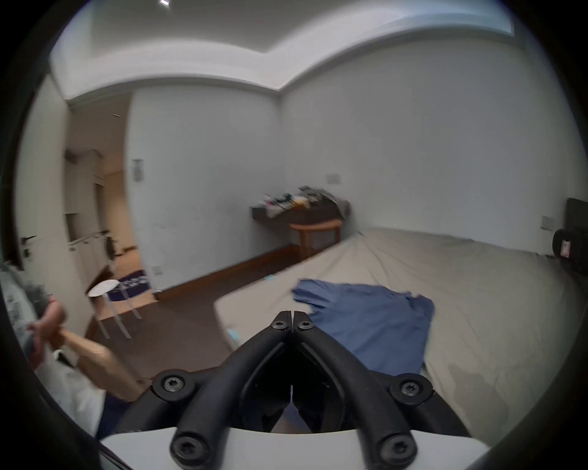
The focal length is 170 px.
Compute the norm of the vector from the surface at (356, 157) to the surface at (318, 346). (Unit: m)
About 1.773 m, straight-line.
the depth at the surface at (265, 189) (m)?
Somewhere near 2.129 m.
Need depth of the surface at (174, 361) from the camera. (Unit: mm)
Somewhere near 767 mm.
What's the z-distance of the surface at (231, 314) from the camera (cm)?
Depth: 59.6 cm.
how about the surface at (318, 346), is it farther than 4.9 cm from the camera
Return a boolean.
true
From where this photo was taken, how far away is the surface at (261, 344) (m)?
0.070 m or so.
